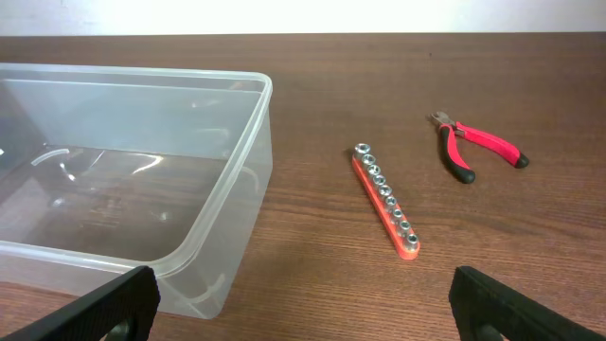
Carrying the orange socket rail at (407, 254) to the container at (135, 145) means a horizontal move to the left in the frame.
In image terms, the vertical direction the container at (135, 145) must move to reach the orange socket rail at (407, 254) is down.
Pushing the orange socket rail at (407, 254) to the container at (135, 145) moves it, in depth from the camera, farther
